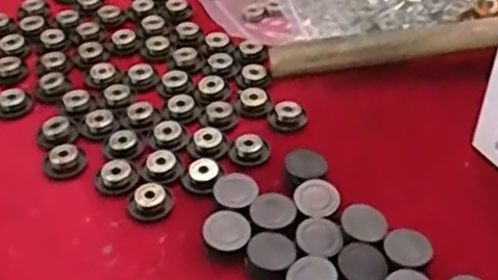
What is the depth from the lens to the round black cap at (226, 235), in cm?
49.1
